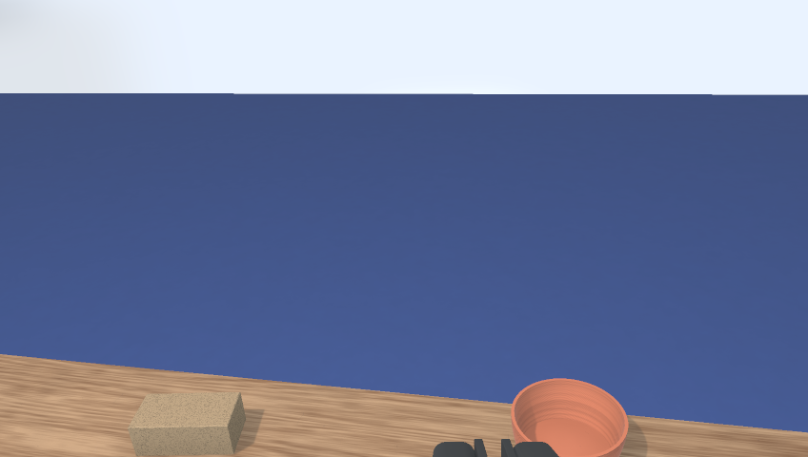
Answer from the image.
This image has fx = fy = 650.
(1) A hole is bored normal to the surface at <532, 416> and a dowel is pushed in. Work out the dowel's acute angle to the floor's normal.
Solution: About 77 deg
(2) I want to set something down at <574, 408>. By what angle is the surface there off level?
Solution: About 78 deg
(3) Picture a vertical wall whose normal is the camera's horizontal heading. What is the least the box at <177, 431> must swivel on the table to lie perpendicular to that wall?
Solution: About 87 deg
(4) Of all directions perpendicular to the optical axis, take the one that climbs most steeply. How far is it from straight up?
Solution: About 26 deg
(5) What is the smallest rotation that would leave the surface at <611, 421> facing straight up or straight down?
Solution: About 80 deg
